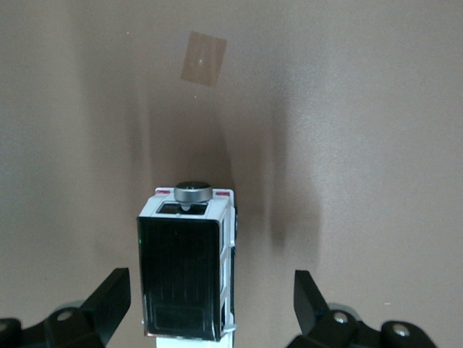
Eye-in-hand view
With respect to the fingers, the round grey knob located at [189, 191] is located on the left.
